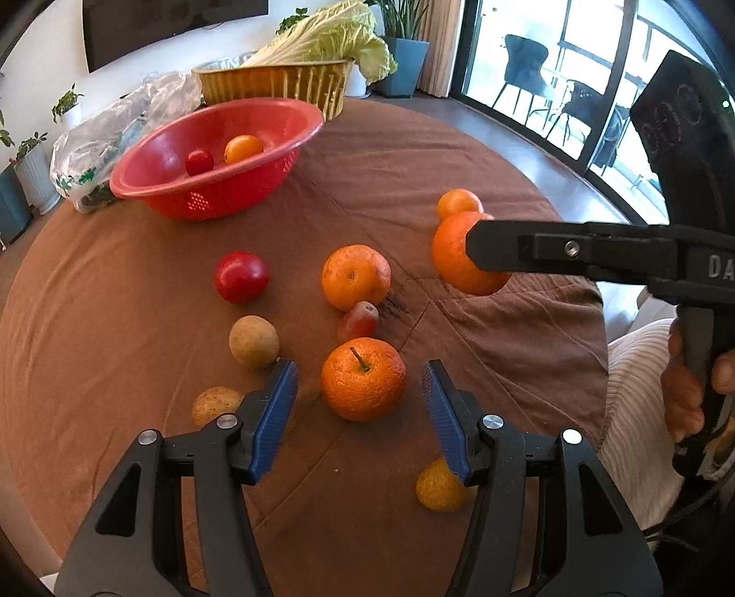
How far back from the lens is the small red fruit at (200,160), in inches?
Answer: Approximately 8.8 in.
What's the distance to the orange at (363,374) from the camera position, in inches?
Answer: Approximately 4.3 in.
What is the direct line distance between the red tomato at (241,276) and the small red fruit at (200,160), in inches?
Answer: Approximately 6.7 in.
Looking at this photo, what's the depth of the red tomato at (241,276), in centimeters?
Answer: Approximately 14.3 cm.
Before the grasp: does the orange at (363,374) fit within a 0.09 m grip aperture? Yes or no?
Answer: Yes.
